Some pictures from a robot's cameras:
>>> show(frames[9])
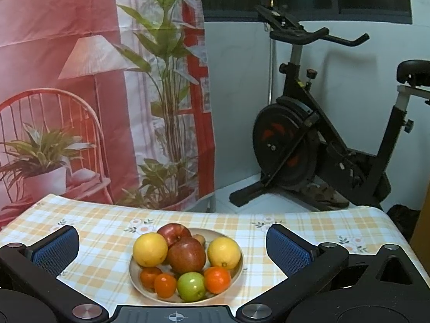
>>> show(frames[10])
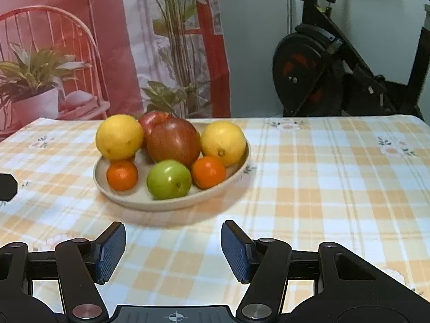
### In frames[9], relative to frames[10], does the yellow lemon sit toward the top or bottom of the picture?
bottom

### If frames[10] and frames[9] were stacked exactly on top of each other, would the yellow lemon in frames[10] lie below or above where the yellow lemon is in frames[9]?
above

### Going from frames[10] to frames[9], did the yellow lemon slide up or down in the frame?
down

